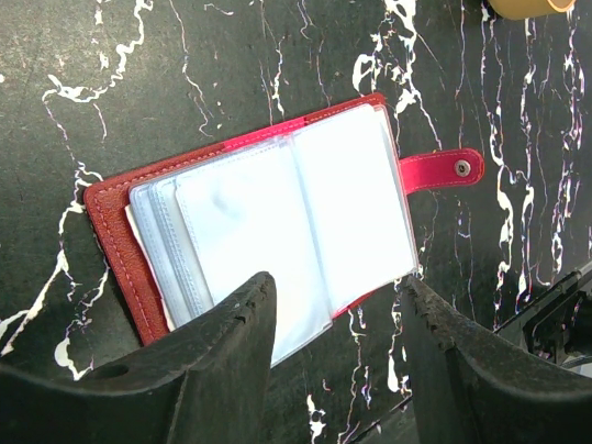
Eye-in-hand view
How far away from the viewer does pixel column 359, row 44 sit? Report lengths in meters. 0.246
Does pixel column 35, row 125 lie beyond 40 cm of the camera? no
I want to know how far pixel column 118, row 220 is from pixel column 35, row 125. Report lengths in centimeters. 4.0
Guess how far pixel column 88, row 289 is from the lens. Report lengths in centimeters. 17.6
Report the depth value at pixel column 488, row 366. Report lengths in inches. 2.9
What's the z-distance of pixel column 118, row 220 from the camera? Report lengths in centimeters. 17.6
